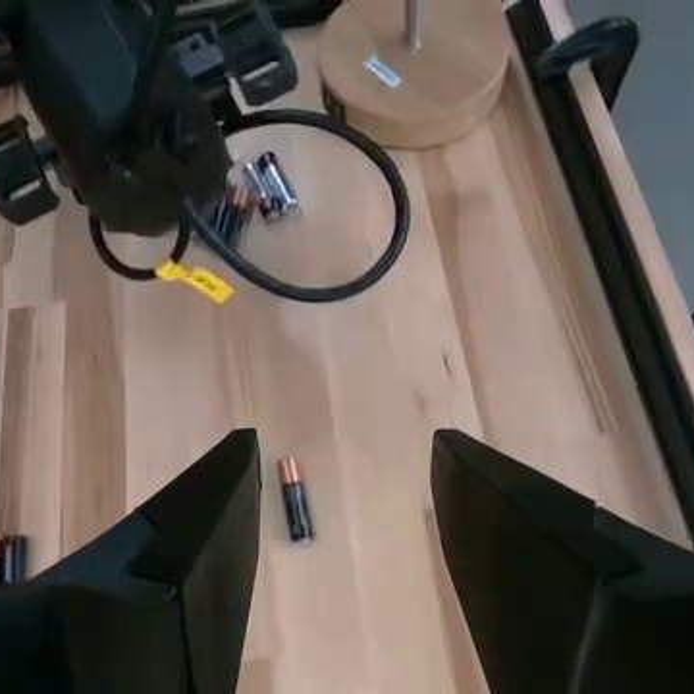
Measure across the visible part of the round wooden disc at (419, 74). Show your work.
Actual span ≈ 12.9 cm
Edges: (320, 74), (504, 74)
Span in pixels = 504 − 320 = 184 px
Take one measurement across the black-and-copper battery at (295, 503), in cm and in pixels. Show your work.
Actual span ≈ 4.9 cm
Edges: (286, 460), (303, 541)
Span in pixels = √((303 − 286)² + (541 − 460)²) = 83 px
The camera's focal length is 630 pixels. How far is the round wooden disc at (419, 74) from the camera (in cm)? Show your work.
Distance = focal length × actual span ÷ span in pixels = 630 × 12.9 ÷ 184 = 44.2 cm
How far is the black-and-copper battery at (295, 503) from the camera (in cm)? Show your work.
Distance = focal length × actual span ÷ span in pixels = 630 × 4.9 ÷ 83 = 37.2 cm
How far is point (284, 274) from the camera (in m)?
0.436
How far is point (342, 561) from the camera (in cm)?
36.0
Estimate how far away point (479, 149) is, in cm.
45.3
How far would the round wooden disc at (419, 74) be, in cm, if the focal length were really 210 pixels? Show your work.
Distance = focal length × actual span ÷ span in pixels = 210 × 12.9 ÷ 184 = 14.7 cm
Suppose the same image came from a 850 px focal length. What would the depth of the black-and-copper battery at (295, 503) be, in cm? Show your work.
Distance = focal length × actual span ÷ span in pixels = 850 × 4.9 ÷ 83 = 50.2 cm
